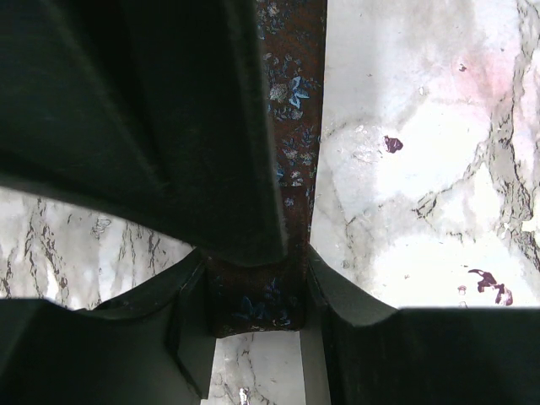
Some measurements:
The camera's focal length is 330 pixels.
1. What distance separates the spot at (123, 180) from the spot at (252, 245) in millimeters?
34mm
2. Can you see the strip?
yep
